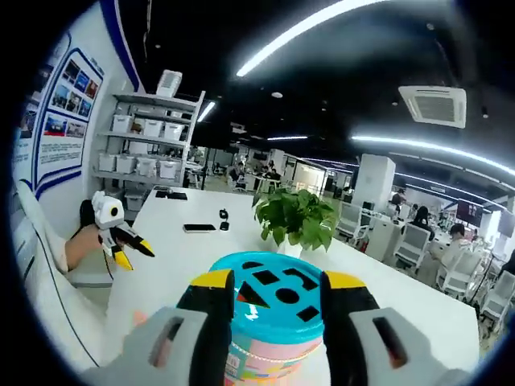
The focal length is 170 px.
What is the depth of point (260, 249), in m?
0.750
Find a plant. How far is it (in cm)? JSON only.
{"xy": [299, 216], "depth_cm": 62.5}
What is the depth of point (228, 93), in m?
3.375
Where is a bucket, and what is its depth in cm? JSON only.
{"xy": [278, 325], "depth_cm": 14.5}
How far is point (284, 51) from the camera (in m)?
1.697
